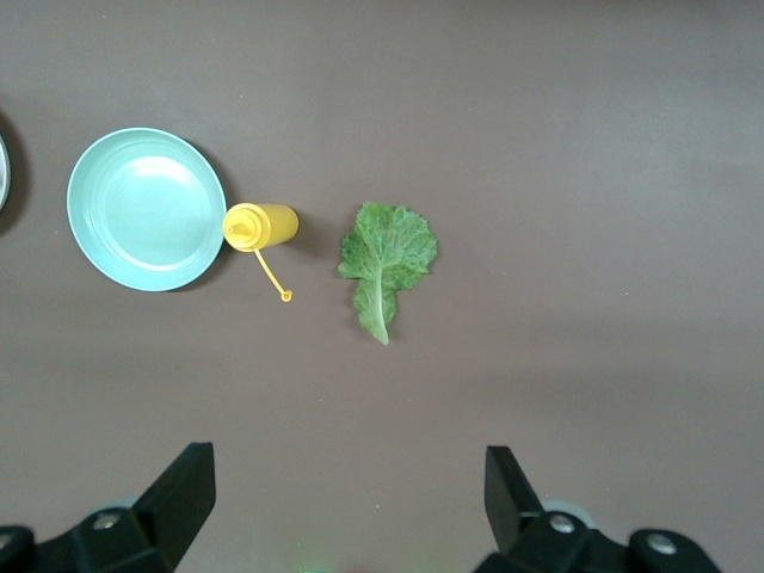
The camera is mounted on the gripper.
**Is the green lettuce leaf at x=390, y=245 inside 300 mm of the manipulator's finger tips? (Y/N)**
N

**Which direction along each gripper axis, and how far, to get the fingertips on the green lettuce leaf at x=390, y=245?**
22 mm right, then 65 mm up, then 421 mm forward

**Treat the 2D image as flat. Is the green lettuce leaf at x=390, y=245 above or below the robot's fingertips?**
above

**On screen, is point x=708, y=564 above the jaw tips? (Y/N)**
N

